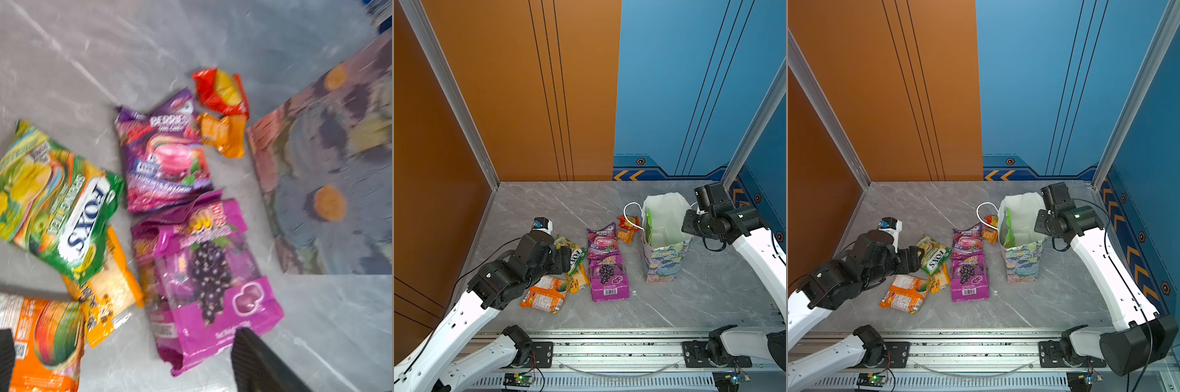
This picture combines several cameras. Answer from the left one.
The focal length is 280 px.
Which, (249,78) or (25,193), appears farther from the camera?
(249,78)

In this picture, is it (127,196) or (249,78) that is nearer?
(127,196)

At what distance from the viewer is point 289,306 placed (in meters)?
0.432

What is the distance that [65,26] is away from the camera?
388 millimetres

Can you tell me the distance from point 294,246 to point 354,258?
79 mm

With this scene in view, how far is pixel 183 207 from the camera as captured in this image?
37.1 centimetres

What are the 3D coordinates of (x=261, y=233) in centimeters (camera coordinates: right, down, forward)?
(8.8, 5.1, 45.0)

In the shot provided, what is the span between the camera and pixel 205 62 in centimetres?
49.7

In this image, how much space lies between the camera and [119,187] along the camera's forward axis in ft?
1.136

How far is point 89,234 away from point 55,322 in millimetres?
90

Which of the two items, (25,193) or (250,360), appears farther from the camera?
(25,193)

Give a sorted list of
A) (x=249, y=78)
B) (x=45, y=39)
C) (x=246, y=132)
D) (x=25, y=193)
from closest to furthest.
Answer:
(x=25, y=193)
(x=45, y=39)
(x=246, y=132)
(x=249, y=78)

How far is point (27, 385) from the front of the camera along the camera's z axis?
0.228m

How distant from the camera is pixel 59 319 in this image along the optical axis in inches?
10.33

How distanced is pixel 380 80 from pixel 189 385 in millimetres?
351

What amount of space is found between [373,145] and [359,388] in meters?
0.313

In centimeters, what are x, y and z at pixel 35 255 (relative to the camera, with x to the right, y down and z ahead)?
(-17.2, 6.0, 27.3)

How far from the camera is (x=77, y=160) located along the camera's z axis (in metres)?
0.318

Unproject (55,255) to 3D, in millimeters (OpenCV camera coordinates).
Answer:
(-150, 60, 278)

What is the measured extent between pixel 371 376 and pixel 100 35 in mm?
597

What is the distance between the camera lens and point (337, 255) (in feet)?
1.189

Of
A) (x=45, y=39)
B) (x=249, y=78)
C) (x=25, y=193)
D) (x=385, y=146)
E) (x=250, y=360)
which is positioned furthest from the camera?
(x=249, y=78)

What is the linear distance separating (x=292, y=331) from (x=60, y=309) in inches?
12.06
